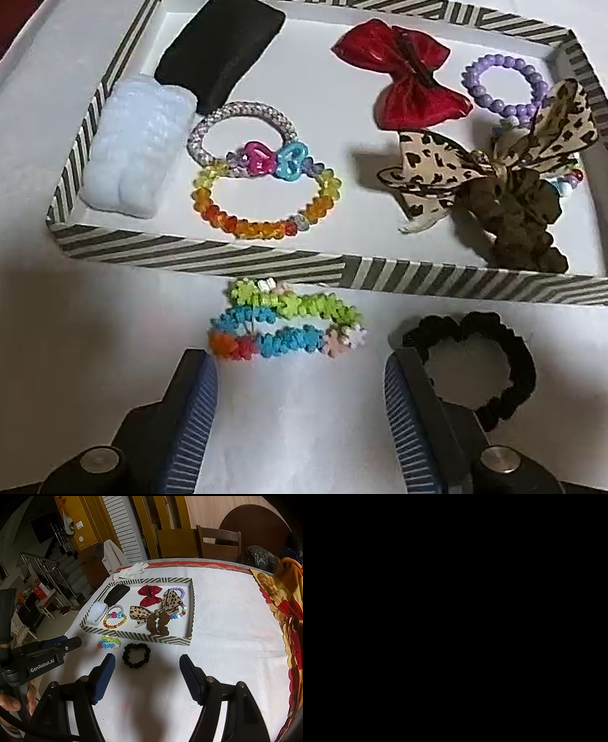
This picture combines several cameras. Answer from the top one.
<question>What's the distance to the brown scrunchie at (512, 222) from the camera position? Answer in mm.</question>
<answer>260 millimeters.</answer>
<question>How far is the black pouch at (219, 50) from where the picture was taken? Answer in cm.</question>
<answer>30.7 centimeters.</answer>
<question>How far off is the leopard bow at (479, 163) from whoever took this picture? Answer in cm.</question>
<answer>27.8 centimeters.</answer>
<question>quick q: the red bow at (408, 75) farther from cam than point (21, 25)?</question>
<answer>No.</answer>
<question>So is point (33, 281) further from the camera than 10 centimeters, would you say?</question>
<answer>Yes.</answer>
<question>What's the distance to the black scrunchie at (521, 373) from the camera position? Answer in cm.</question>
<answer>23.1 centimeters.</answer>
